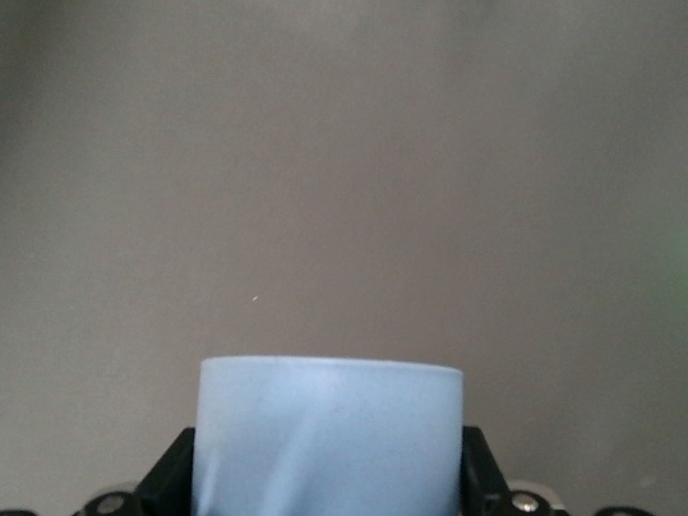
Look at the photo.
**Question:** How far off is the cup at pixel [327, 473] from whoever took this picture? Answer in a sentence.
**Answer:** In this image, the depth of the cup at pixel [327, 473] is roughly 10.6 centimeters.

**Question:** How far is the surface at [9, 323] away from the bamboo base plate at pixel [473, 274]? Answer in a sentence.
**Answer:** The camera can't see the bamboo base plate from here.

